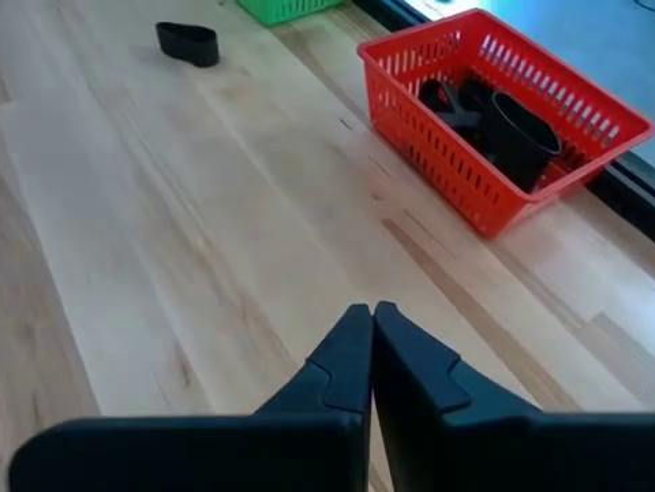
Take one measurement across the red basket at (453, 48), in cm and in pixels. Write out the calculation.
Physical size ≈ 11.7 cm
Edges: (423, 174), (545, 51)
Size in pixels = sqrt((545 - 423)^2 + (174 - 51)^2) = 173 px
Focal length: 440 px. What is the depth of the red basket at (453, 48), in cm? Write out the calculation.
Depth = focal length * physical size / size in pixels = 440 * 11.7 / 173 = 29.8 cm
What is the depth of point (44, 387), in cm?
20.6
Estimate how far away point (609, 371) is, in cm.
22.7
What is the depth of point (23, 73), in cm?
33.7
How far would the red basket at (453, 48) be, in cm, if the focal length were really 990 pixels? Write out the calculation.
Depth = focal length * physical size / size in pixels = 990 * 11.7 / 173 = 67.0 cm
